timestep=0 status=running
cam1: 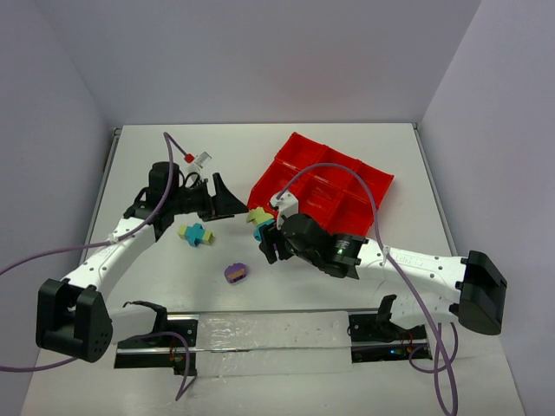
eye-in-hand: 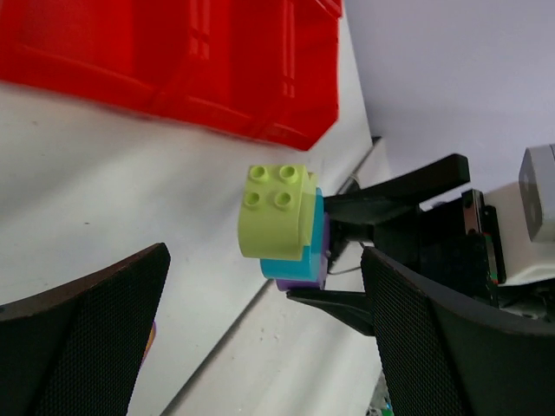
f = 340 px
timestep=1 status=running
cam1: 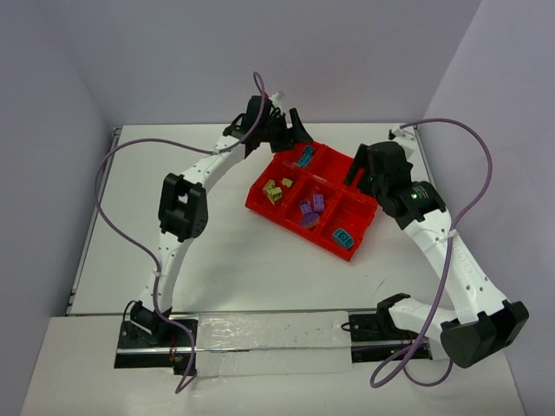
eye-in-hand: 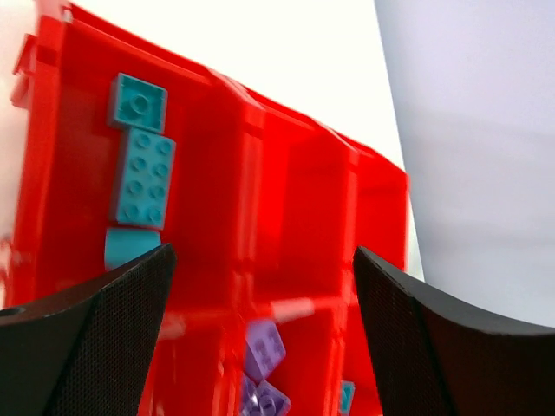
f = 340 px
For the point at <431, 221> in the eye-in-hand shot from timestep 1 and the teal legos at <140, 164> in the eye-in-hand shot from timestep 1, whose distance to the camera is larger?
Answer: the point at <431, 221> in the eye-in-hand shot from timestep 1
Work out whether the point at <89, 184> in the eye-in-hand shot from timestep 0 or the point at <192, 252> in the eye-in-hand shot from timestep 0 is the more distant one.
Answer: the point at <192, 252> in the eye-in-hand shot from timestep 0
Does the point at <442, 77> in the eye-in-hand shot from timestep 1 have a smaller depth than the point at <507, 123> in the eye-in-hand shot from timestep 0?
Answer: yes
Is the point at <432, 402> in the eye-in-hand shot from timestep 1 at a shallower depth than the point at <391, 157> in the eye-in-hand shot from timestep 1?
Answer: yes
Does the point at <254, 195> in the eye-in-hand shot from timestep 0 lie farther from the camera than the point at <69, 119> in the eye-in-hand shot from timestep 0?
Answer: no
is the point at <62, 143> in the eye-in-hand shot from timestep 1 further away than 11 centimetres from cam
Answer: yes
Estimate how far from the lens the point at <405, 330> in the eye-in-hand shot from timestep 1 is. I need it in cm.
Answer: around 9.0 centimetres
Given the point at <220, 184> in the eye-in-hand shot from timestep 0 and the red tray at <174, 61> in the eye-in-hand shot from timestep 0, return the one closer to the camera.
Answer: the red tray at <174, 61> in the eye-in-hand shot from timestep 0
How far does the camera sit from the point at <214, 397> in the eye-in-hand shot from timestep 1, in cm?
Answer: around 21.6 centimetres
